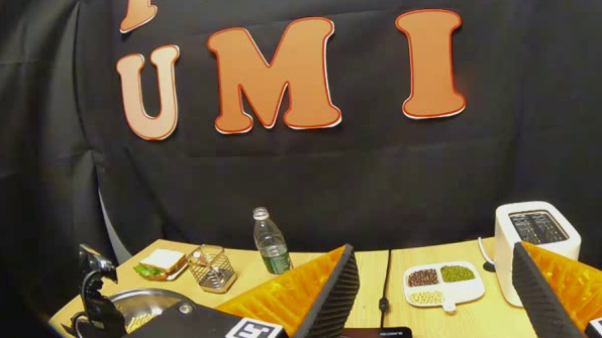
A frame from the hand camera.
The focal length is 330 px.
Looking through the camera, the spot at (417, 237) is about 0.837m away.
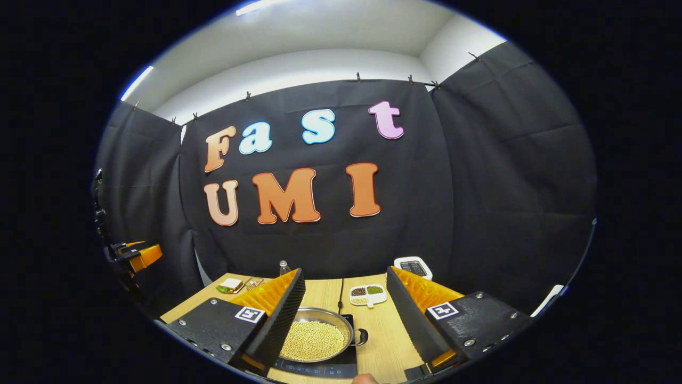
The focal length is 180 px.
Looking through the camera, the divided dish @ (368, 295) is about 0.551m away.
